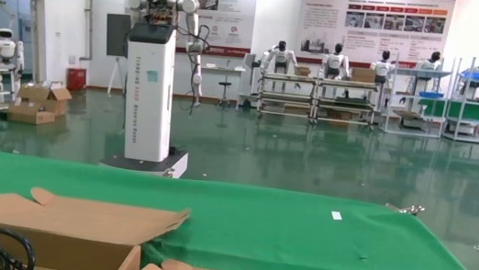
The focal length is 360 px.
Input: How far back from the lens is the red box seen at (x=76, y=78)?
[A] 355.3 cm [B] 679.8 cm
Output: [B] 679.8 cm
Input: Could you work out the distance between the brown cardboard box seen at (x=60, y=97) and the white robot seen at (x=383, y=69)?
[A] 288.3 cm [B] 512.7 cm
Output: [B] 512.7 cm
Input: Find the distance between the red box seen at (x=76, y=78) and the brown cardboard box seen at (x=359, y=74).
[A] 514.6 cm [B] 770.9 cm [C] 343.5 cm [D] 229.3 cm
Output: [A] 514.6 cm
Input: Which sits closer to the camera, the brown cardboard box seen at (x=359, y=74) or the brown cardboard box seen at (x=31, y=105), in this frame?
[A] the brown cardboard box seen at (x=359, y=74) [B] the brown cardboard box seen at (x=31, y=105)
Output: [B] the brown cardboard box seen at (x=31, y=105)
